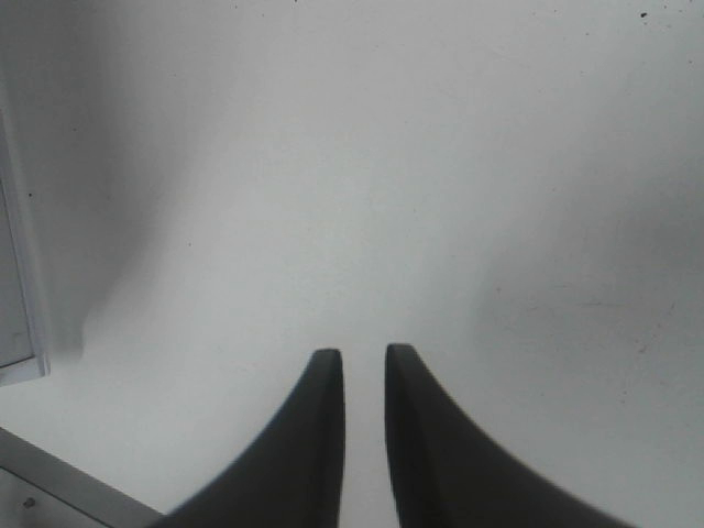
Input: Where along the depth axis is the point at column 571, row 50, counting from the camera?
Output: 8.7 inches.
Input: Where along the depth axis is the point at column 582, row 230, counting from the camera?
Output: 8.8 inches.
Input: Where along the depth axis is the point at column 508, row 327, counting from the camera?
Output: 9.2 inches.
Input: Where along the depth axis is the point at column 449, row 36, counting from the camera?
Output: 9.1 inches.
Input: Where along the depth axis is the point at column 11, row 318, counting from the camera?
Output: 9.9 inches.
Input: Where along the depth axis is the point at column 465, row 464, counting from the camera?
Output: 2.9 inches.
